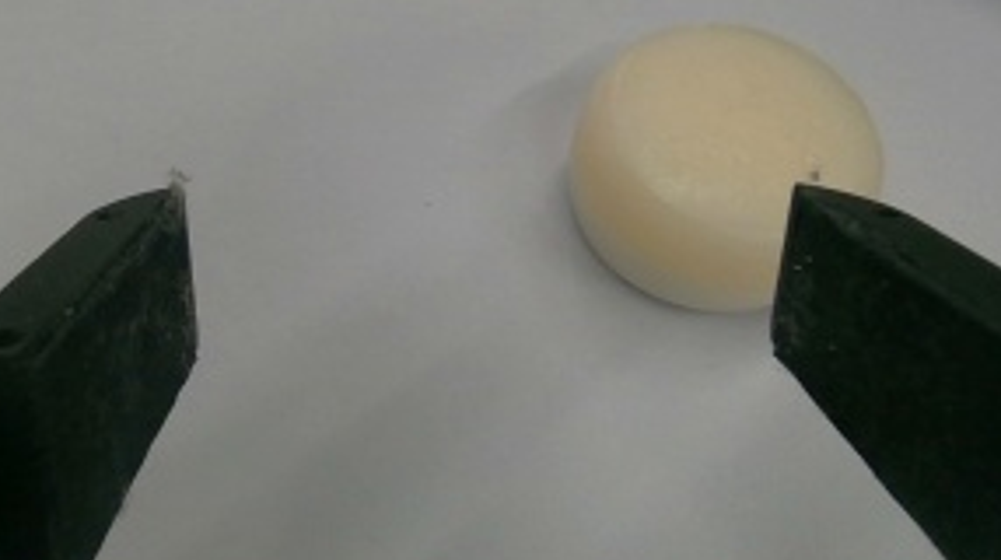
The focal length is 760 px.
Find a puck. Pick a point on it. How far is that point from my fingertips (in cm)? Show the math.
Where the fingertips would meet: pixel (471, 236), depth ≈ 11.4 cm
Puck: pixel (726, 166), depth ≈ 15.7 cm
Ahead = object depth − fingertip depth = 15.7 − 11.4 = 4.3 cm
Right of the fingertips ≈ 5.7 cm
Down from the fingertips ≈ -1.2 cm
Total distance = √(ahead² + right² + down²) = √(4.3² + 5.7² + (-1.2)²) = 7.2 cm
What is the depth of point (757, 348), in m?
0.172
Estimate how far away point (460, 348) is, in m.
0.170
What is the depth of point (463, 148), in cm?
20.1
